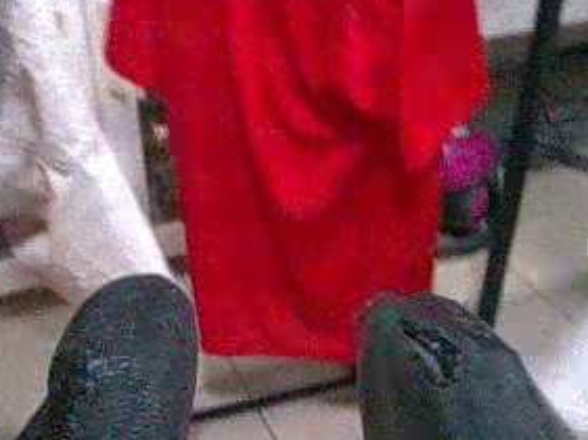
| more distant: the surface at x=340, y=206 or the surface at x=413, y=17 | The surface at x=340, y=206. |
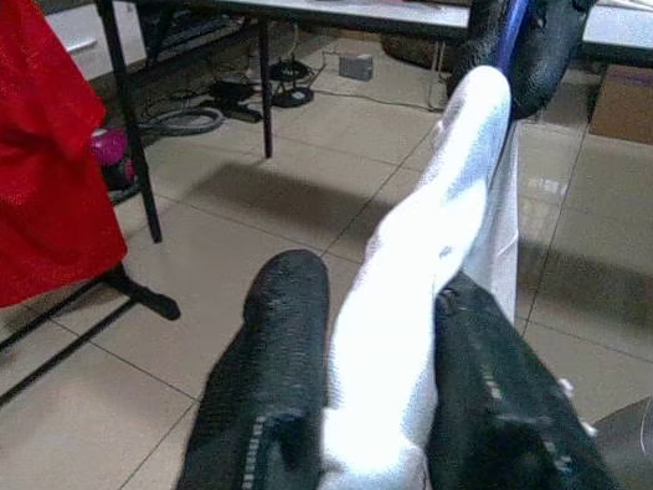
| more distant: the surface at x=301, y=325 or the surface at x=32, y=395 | The surface at x=32, y=395. |
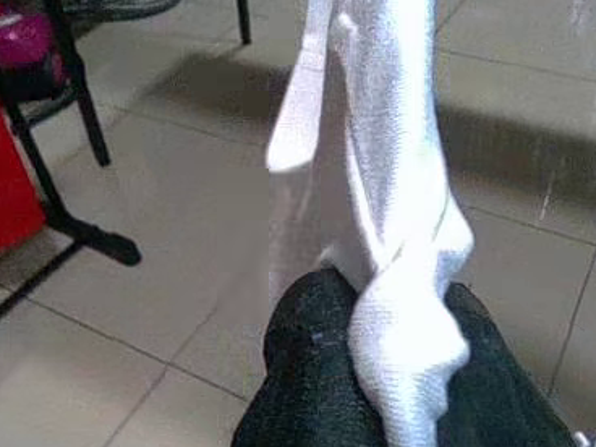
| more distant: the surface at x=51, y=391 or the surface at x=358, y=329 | The surface at x=51, y=391. |
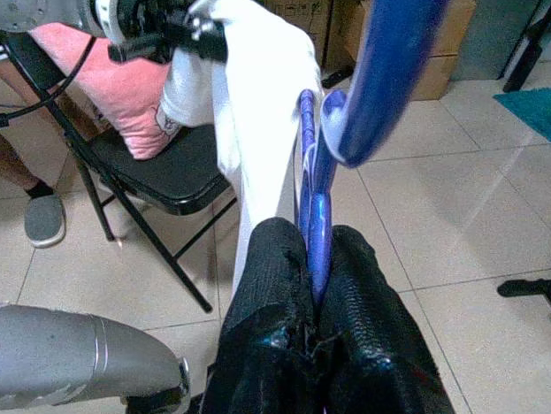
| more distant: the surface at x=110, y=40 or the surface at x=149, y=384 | The surface at x=149, y=384. |
